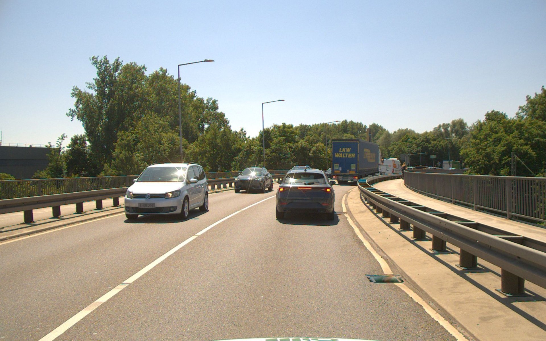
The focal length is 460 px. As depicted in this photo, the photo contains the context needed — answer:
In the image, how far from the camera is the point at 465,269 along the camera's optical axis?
6266 millimetres

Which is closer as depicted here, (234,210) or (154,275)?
(154,275)

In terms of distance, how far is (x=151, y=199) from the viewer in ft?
43.7

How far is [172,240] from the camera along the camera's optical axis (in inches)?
376

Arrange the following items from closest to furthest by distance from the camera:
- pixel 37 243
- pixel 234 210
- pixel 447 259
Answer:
1. pixel 447 259
2. pixel 37 243
3. pixel 234 210

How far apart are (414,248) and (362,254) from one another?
0.94 meters

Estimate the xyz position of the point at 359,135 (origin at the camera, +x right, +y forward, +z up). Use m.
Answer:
(7.44, 41.82, 2.82)

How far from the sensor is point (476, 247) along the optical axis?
17.9 feet

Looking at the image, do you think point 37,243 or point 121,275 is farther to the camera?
point 37,243

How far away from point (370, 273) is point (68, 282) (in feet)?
13.7

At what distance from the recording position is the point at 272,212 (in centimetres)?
1556

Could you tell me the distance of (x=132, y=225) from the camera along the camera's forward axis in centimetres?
1217

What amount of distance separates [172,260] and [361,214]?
789 centimetres

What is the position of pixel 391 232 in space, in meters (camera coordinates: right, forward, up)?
(2.50, 10.07, -1.35)

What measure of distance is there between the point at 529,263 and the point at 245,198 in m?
19.0

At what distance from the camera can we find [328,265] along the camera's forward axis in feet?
23.8

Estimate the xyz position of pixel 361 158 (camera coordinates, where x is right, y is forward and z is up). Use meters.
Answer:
(8.00, 43.58, 0.83)

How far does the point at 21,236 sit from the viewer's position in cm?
1008

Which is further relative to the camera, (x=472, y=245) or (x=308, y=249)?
(x=308, y=249)

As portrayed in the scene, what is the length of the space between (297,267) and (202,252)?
6.68 ft

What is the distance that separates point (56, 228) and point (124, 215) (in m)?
3.26

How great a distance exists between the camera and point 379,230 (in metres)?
10.6

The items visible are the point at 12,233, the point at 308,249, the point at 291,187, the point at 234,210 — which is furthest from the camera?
the point at 234,210
